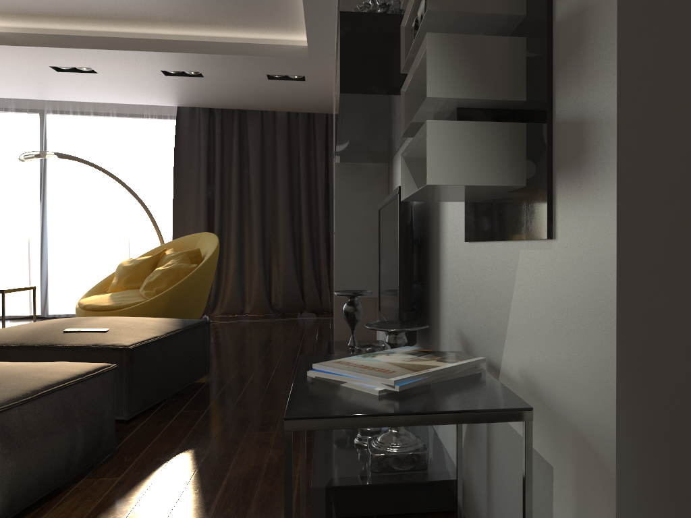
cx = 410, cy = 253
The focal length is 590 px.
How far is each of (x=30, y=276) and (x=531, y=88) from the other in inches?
297

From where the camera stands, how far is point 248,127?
7218mm

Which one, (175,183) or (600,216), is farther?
(175,183)

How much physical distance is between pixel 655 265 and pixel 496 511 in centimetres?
92

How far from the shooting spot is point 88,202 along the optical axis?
7142 mm

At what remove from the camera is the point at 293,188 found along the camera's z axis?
7.47 meters

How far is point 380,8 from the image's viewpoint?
7.88ft

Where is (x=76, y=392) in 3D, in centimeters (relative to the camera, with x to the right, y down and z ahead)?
(-120, 50, 212)

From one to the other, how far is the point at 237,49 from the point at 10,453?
13.4ft

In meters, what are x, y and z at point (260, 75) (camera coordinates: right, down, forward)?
(-1.44, -1.70, 5.68)

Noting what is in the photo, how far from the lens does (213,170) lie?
7.24m

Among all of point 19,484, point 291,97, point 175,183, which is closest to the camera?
point 19,484

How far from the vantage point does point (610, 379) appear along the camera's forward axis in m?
0.91

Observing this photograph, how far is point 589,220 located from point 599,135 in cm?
14

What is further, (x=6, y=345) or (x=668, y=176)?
(x=6, y=345)

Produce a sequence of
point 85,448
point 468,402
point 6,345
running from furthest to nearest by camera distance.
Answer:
1. point 6,345
2. point 85,448
3. point 468,402

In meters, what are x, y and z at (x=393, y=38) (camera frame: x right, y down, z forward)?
(-0.07, -0.85, 2.34)

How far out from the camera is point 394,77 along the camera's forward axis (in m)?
2.34

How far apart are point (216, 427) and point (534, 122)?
2280 mm

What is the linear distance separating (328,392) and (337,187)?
10.3 feet

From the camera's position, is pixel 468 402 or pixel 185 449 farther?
pixel 185 449

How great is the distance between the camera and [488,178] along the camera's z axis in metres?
1.25

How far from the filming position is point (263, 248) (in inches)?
290
